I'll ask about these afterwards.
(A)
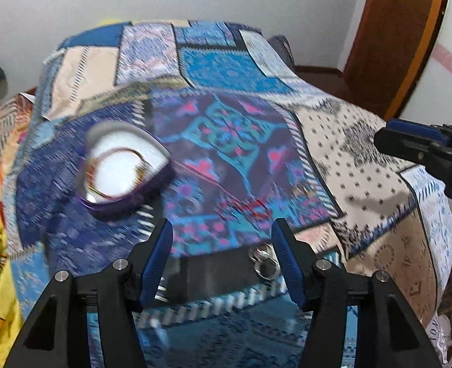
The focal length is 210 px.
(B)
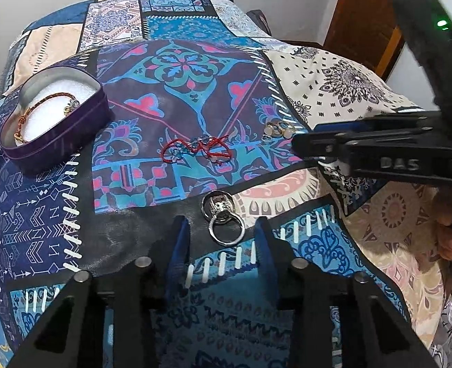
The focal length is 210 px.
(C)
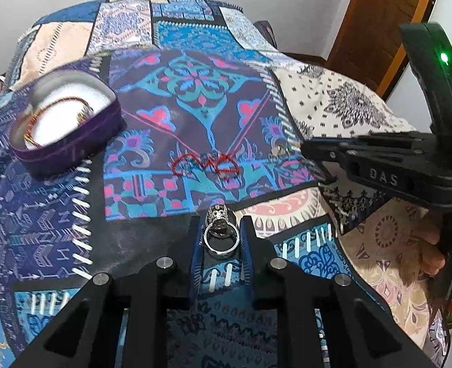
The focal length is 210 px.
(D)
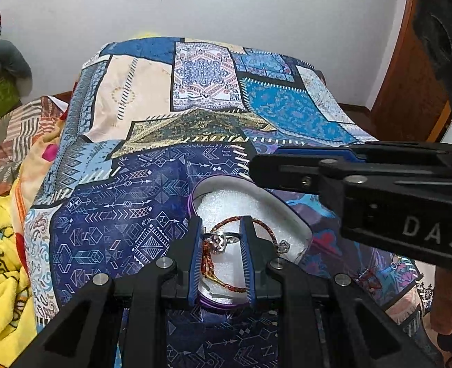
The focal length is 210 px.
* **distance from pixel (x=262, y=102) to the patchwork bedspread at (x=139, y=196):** 41 cm
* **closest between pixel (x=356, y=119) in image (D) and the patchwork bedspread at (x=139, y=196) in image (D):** The patchwork bedspread at (x=139, y=196) in image (D)
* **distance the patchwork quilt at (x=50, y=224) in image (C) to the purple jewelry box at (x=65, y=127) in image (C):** 8 cm
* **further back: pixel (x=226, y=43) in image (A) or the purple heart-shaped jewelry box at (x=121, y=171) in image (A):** Pixel (x=226, y=43) in image (A)
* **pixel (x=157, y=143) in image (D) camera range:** 23 cm
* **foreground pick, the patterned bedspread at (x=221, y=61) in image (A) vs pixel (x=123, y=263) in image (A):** Pixel (x=123, y=263) in image (A)
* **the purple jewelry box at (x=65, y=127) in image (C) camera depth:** 13 cm
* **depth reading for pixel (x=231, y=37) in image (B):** 43 cm
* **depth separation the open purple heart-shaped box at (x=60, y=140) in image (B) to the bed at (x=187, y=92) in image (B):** 6 cm
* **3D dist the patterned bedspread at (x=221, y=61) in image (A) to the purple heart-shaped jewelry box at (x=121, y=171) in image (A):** 49 cm
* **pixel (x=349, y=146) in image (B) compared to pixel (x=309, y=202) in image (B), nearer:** Pixel (x=349, y=146) in image (B)
